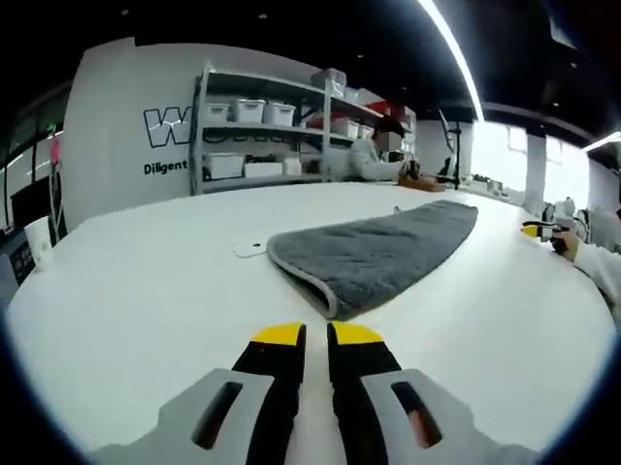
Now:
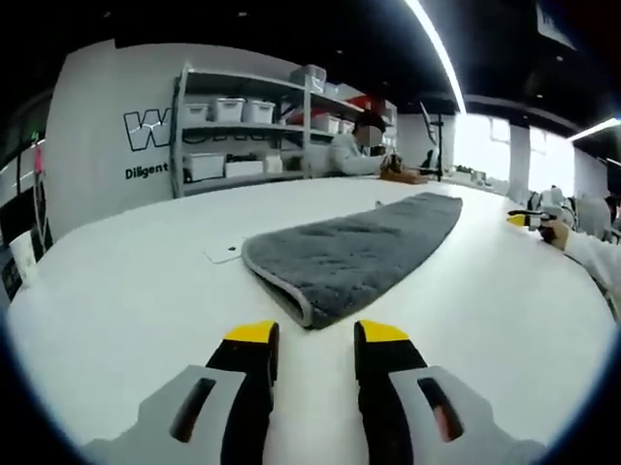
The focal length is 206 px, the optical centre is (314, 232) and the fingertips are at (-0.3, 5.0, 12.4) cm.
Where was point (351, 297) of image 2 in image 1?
[372, 292]
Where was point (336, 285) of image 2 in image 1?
[359, 281]
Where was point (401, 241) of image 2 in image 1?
[418, 245]
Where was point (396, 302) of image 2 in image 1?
[413, 302]
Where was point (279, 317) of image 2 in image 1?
[305, 312]
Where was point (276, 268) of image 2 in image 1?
[302, 263]
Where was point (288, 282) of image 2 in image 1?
[315, 276]
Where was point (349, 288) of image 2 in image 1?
[371, 284]
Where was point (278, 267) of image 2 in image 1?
[305, 263]
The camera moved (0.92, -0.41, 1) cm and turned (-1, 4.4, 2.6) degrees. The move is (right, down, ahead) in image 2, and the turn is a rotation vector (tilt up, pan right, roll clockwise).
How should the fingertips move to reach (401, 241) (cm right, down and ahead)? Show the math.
In image 1: (418, 245)
Lens distortion: small
Without the rotation = (418, 245) rotated by (1, -4.4, -2.6) degrees = (399, 237)
Parallax in y = 237 - 241 = -4 px, too small to triangulate
Depth ≈ 24.8 cm
Right of the camera ≈ 11.1 cm
Down from the camera ≈ 1.1 cm
From the fingertips = (right, down, depth) - fingertips = (11.1, 1.1, 24.8) - (-0.3, 5.0, 12.4) = (11.4, -3.9, 12.4) cm
Is that point where the fingertips would close? no
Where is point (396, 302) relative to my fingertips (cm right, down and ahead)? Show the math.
In image 1: (413, 302)
Lens distortion: too large to triangulate
Depth ≈ 15.8 cm
Right of the camera ≈ 6.9 cm
Down from the camera ≈ 5.9 cm
From the fingertips = (right, down, depth) - fingertips = (6.9, 5.9, 15.8) - (-0.3, 5.0, 12.4) = (7.2, 0.9, 3.4) cm
Is that point where the fingertips would close? no
